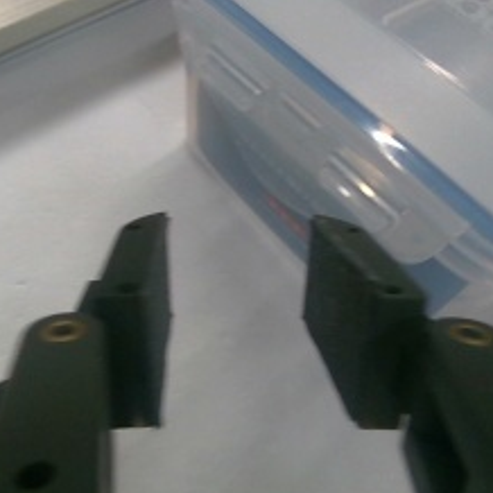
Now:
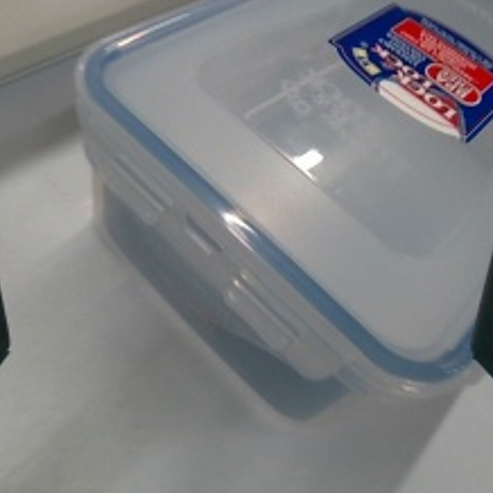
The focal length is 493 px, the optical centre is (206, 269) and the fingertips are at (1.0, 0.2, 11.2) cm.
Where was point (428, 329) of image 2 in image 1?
out of view
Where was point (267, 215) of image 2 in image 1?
[370, 90]
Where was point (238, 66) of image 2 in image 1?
out of view
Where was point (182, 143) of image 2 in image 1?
[278, 29]
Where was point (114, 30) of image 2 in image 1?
out of view
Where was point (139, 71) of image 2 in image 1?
out of view
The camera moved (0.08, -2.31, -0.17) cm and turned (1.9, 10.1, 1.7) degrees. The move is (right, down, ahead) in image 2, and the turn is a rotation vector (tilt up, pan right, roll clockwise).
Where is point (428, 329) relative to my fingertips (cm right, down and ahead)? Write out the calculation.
In image 1: out of view, so can't triangulate
Estimated depth ≈ 11.1 cm
Right of the camera = (x - centre x) × depth / focal length = (428 - 206) × 11.1 / 493 = 5.0 cm
Down from the camera = (y - centre y) × depth / focal length = (329 - 269) × 11.1 / 493 = 1.4 cm
Offset = (right, down, depth) - fingertips = (5.0, 1.4, 11.1) - (1.0, 0.2, 11.2) = (4.0, 1.2, -0.1) cm
If I closed now, would that point be between the fingertips? maybe
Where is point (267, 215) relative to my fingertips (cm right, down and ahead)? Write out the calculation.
In image 1: (370, 90)
Lens distortion: small
With the camera's turn undone = (370, 90) rotated by (-1.9, -10.1, -1.7) degrees = (272, 112)
Shift in y = 112 - 215 = -103 px
Pixels from centre = 112 - 269 = -157 px
Depth = (focal length × move down - pixels from centre × move ahead) / shift = (493 × (-2.31) - (-157) × (-0.17)) / (-103) = (-1138.83 - 26.69) / (-103) = -1165.52 / (-103) = 11.3 cm
Right of the camera = (x - centre x) × depth / focal length = (267 - 206) × 11.3 / 493 = 1.4 cm
Down from the camera = (y - centre y) × depth / focal length = (215 - 269) × 11.3 / 493 = -1.2 cm
Offset = (right, down, depth) - fingertips = (1.4, -1.2, 11.3) - (1.0, 0.2, 11.2) = (0.4, -1.4, 0.1) cm
If I closed now, would that point be between the fingertips? maybe
